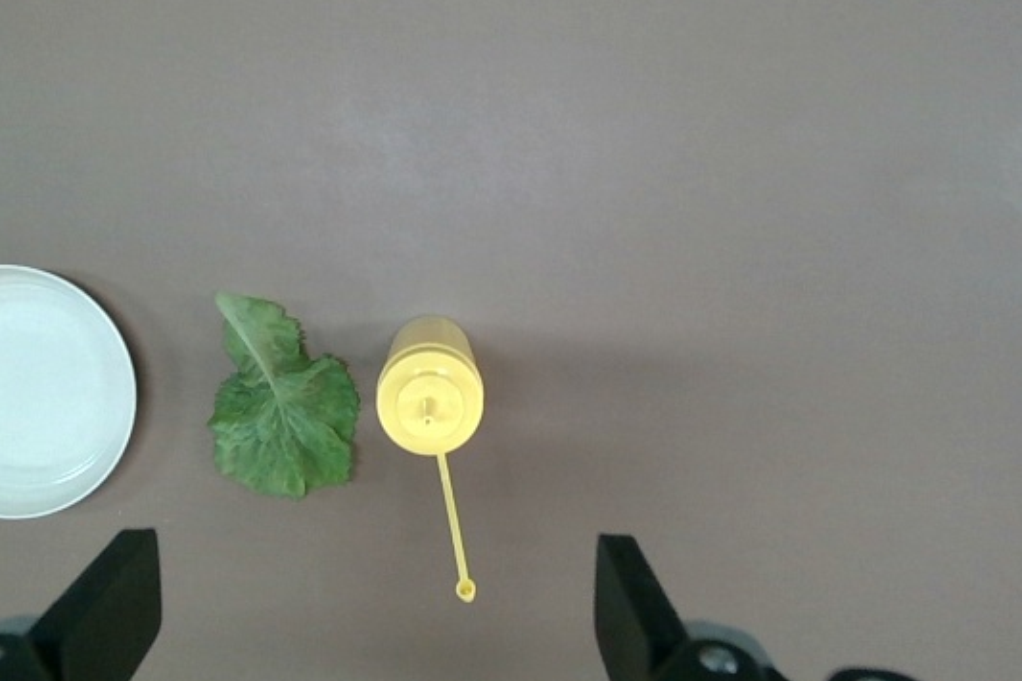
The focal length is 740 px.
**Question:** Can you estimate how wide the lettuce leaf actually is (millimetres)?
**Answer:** 110 millimeters

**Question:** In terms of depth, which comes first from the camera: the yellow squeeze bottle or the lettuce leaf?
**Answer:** the yellow squeeze bottle

